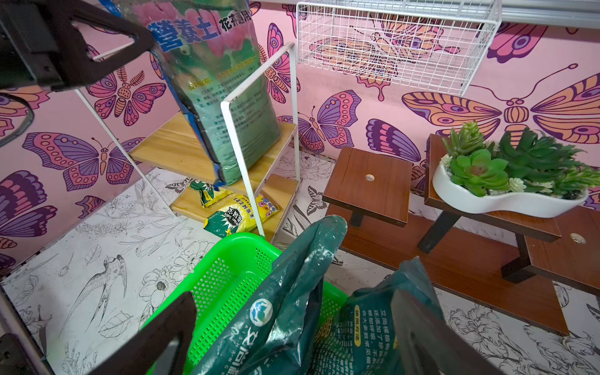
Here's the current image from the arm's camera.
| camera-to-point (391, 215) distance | 36.4 cm |
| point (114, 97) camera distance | 59.8 cm |
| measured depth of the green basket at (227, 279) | 44.4 cm |
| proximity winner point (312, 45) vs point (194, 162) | point (194, 162) |
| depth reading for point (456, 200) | 27.3 cm |
